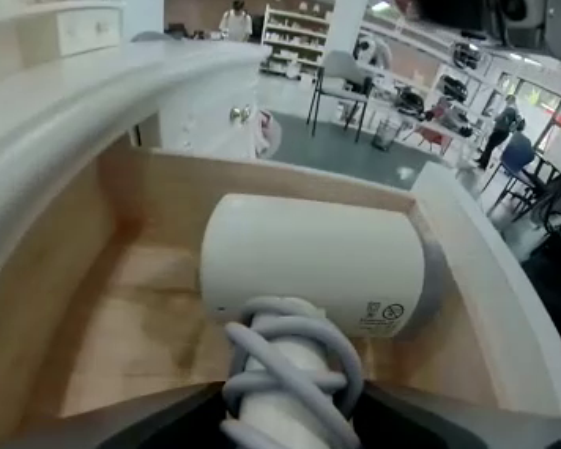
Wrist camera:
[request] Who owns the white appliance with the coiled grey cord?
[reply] The photo can't show who owns it.
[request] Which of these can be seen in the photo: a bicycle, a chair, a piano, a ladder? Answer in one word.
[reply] Chair
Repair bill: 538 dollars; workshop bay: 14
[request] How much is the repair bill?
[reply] 538 dollars
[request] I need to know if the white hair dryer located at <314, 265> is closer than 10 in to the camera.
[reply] yes
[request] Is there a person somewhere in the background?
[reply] Yes, there is.
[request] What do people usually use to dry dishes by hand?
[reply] A dish towel
